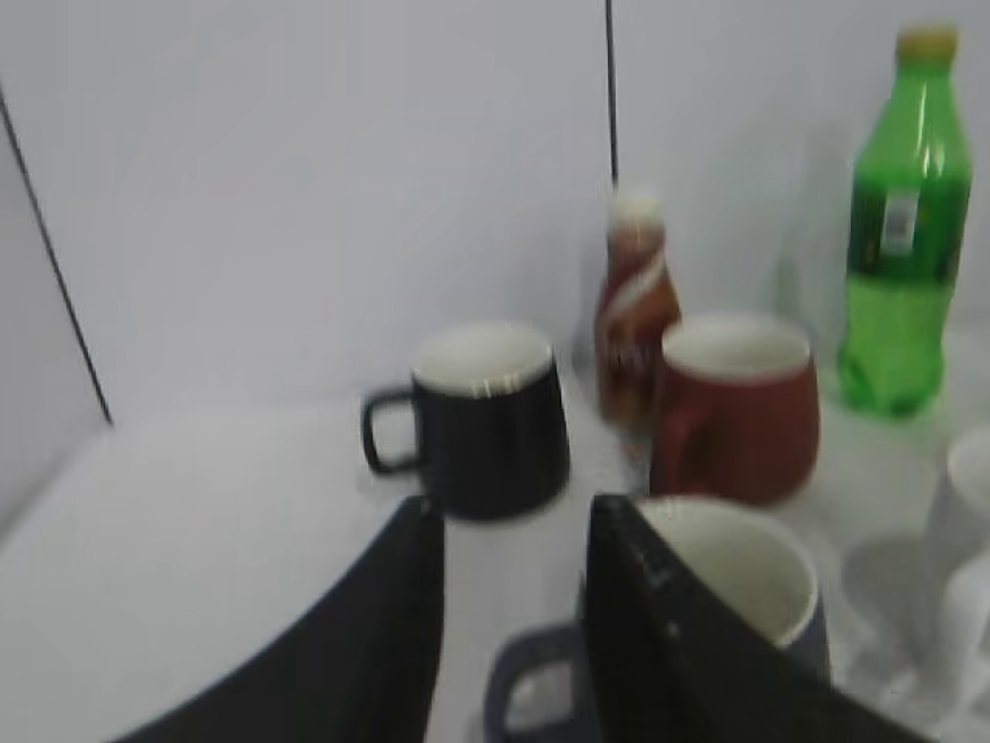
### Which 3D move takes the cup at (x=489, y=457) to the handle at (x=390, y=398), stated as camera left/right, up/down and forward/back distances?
5.4 centimetres to the left, then 3.0 centimetres up, then 1.6 centimetres forward

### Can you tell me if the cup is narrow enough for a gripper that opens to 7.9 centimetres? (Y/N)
N

